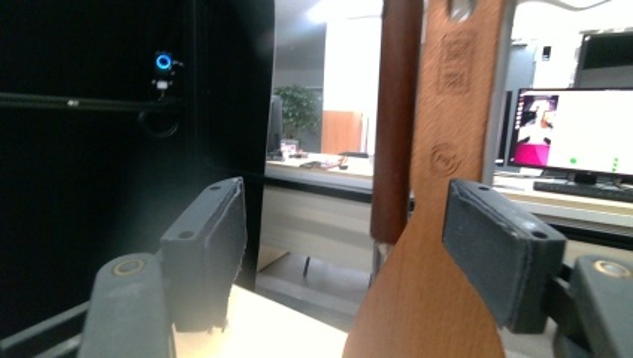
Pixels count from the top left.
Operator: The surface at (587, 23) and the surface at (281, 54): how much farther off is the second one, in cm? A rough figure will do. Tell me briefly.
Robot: 192 cm farther.
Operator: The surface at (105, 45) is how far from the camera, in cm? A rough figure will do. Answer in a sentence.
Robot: That's 126 cm.
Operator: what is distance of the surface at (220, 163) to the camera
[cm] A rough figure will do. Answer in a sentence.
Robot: It's 152 cm away.
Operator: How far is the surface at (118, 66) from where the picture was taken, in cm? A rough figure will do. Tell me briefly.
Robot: Around 131 cm.
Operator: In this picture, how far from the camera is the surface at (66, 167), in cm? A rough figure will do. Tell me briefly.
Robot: 118 cm, roughly.
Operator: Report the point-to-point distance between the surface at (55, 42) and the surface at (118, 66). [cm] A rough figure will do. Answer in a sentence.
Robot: They're about 22 cm apart.
